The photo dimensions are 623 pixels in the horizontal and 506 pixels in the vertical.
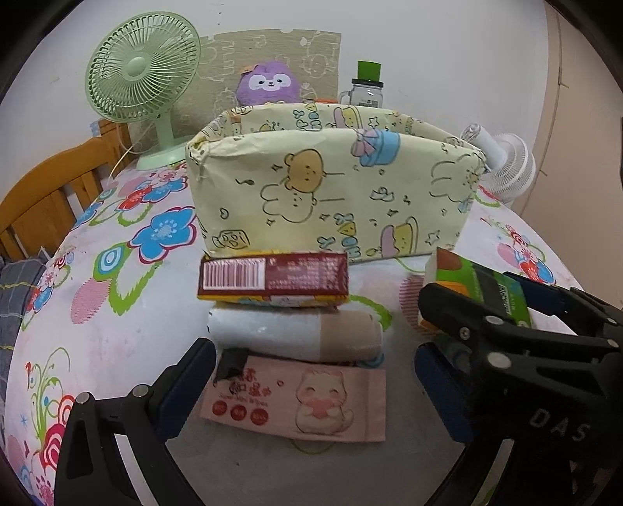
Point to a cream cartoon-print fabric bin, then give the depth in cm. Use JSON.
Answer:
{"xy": [331, 195], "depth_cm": 12.7}

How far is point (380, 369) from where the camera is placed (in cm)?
12.3

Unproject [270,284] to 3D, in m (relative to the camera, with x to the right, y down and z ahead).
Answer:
(-0.019, 0.005, 0.105)

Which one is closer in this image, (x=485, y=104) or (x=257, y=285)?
(x=257, y=285)

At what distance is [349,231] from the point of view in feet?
0.492

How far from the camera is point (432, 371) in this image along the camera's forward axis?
86 millimetres

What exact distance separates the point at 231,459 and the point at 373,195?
16.2cm

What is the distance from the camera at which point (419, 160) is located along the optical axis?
11.9 cm

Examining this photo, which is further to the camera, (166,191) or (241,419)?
(166,191)

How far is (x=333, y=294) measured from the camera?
0.107 meters

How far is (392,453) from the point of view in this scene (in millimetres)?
89

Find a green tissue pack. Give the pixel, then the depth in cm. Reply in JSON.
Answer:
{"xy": [486, 288], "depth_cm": 11.0}

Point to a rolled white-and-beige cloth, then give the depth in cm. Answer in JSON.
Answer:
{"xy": [296, 335], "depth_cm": 12.0}

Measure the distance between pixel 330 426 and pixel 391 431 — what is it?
34mm

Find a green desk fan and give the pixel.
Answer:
(144, 86)

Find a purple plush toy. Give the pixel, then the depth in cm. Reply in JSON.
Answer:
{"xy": [269, 86], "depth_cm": 37.9}

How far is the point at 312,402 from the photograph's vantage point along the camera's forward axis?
0.331ft

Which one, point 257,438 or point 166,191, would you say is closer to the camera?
point 257,438

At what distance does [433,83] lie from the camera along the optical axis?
0.501m

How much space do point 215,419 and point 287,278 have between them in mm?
79

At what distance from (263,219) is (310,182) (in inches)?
1.30

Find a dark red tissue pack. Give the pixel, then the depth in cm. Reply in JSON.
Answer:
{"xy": [273, 278], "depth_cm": 10.6}

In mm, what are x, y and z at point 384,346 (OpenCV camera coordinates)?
(42, 44, 133)
